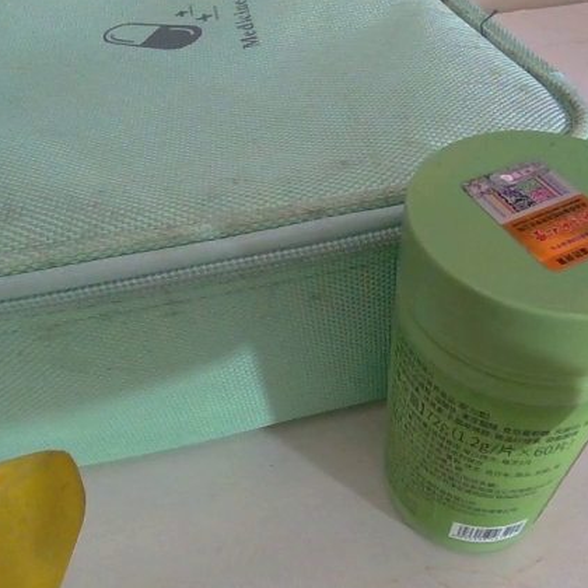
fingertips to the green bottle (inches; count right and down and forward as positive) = [1.0, -1.1, 0.0]
